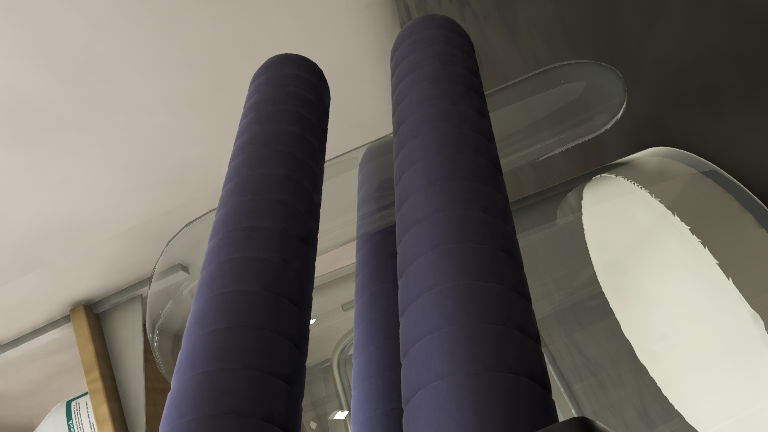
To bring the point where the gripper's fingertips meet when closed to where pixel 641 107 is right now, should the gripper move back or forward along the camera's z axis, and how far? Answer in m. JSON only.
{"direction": "forward", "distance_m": 0.045}

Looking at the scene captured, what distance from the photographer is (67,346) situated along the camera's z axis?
84.3 centimetres

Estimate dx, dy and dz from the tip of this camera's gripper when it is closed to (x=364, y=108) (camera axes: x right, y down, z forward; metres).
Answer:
(-0.017, -0.080, 0.483)

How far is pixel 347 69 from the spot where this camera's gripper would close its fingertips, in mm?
428

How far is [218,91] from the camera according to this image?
506 millimetres

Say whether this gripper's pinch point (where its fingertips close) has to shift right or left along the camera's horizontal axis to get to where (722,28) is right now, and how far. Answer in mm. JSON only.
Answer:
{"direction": "right", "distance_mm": 76}

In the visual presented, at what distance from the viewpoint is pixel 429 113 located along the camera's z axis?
0.096 m

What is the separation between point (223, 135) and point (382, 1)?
0.189 meters

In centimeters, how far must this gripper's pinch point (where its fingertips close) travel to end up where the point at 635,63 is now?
8.4

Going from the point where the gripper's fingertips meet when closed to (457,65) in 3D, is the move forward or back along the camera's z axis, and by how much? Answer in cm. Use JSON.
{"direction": "back", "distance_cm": 3.1}

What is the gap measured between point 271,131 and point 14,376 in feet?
3.066

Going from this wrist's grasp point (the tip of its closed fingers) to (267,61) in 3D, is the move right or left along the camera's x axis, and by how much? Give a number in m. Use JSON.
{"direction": "left", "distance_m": 0.021}

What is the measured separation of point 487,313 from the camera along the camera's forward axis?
6.8 centimetres

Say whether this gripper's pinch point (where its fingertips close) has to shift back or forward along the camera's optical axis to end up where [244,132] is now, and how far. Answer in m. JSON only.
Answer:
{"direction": "back", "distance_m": 0.029}

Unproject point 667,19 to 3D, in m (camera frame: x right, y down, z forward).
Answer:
(0.070, -0.048, 0.151)

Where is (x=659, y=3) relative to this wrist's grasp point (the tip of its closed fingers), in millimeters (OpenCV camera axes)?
(70, -24, 13)

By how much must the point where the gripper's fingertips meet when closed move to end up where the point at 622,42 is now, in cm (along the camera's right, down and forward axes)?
(7.1, -2.1, 3.9)

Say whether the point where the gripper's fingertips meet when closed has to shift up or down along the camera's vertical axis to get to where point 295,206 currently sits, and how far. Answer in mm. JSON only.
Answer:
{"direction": "down", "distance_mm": 27}

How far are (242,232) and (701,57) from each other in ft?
0.385

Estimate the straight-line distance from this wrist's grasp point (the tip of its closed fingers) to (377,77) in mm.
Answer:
456
